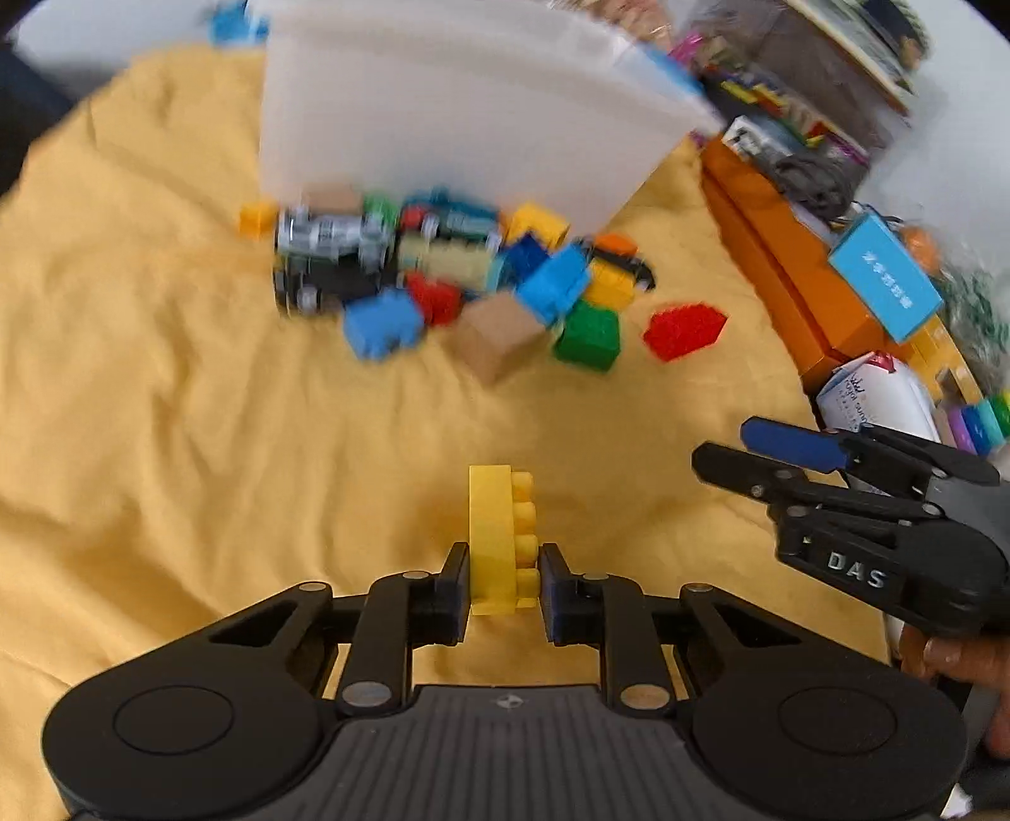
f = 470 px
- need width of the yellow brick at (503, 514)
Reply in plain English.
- A gripper closing on the yellow brick at (503, 514) needs an opening of about 2.0 cm.
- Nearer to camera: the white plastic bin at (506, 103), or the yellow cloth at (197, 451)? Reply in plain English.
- Measured from the camera, the closer of the white plastic bin at (506, 103) and the yellow cloth at (197, 451) is the yellow cloth.
